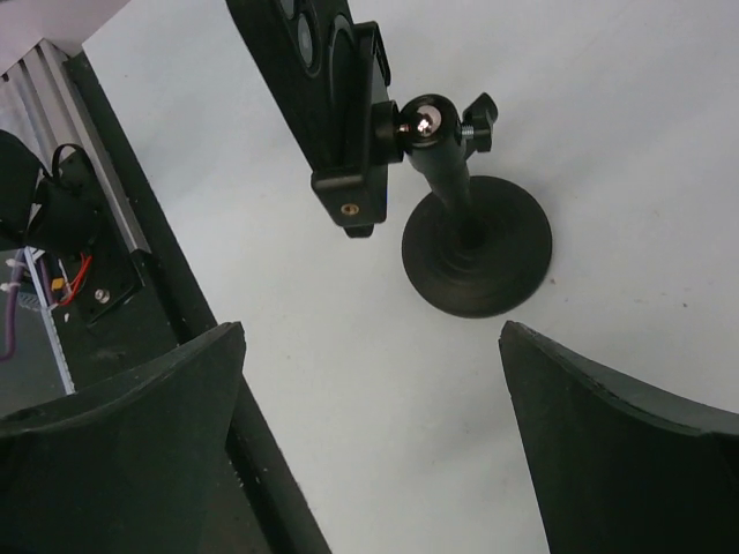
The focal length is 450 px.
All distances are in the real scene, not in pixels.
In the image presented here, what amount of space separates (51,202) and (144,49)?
0.24 meters

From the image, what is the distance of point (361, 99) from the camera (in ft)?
0.60

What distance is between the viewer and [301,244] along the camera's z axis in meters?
0.40

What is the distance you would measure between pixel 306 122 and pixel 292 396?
0.884ft

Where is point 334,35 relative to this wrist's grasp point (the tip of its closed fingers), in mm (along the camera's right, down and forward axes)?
(-14, -106, 14)

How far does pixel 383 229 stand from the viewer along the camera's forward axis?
382mm

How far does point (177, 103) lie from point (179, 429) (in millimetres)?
487

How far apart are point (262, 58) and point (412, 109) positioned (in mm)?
78

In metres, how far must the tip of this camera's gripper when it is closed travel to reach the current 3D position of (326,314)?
0.23

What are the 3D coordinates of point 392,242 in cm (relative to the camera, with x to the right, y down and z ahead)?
(1.4, -3.1, 37.6)

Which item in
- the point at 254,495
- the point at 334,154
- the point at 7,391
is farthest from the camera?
the point at 7,391

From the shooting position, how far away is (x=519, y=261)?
0.33 meters

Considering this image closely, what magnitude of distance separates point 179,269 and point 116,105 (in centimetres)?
23.8

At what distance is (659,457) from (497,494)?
27.5cm

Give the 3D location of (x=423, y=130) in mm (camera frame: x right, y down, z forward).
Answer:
(20, -63, 189)

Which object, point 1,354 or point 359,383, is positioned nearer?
point 359,383

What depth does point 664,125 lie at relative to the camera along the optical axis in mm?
333

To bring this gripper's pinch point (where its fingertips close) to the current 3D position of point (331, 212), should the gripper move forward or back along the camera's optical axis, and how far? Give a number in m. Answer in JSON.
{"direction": "forward", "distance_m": 0.042}

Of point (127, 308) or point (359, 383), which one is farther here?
point (127, 308)

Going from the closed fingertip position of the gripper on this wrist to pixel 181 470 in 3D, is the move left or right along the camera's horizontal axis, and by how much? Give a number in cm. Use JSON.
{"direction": "left", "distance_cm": 4.3}

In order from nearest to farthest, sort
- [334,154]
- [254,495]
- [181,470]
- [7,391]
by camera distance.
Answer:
[181,470], [334,154], [254,495], [7,391]

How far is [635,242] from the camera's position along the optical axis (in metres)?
0.32

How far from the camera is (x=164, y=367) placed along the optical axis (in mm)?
102

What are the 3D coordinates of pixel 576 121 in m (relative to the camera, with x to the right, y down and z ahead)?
(0.159, -0.125, 0.353)

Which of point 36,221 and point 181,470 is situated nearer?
point 181,470

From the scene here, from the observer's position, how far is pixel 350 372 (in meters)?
0.36

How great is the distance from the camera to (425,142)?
189 mm
